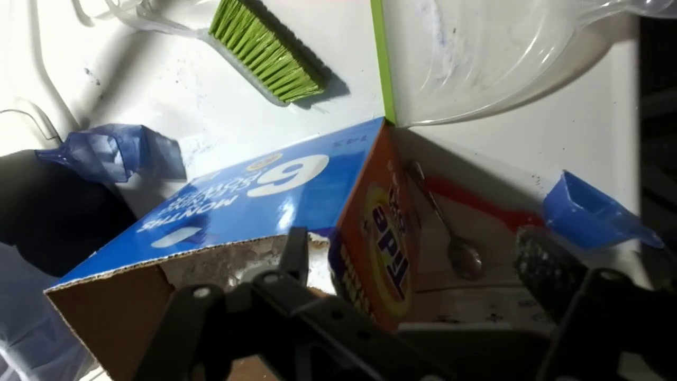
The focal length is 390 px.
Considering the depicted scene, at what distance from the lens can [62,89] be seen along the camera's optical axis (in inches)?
20.78

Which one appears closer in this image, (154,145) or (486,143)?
(486,143)

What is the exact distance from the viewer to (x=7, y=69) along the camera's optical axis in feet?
1.754

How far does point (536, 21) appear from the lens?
1.244 feet

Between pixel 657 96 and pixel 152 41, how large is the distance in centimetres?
120.4

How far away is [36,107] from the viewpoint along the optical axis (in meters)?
0.543

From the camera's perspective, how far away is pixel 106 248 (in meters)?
0.361

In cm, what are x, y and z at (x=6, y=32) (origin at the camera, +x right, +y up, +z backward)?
(-45.2, 21.6, -52.4)

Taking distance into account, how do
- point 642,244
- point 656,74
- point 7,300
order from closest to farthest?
point 7,300
point 642,244
point 656,74

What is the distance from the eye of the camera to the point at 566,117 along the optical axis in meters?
0.411

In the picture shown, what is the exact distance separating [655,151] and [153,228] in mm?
1195

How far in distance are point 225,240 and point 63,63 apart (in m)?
0.429

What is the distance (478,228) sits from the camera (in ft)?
1.599

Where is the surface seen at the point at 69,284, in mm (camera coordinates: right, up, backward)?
(-224, -75, -320)

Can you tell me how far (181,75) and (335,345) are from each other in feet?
1.577

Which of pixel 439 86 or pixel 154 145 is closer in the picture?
pixel 439 86

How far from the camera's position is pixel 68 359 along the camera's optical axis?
0.433 m

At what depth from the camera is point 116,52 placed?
0.489 metres

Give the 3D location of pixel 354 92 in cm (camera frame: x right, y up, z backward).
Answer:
(1.5, 11.6, -44.8)

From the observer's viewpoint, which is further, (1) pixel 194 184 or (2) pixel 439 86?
(1) pixel 194 184

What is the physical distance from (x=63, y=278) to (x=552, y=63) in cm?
50.0

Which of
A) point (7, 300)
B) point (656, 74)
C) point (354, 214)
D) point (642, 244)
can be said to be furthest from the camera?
point (656, 74)

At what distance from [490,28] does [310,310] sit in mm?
388
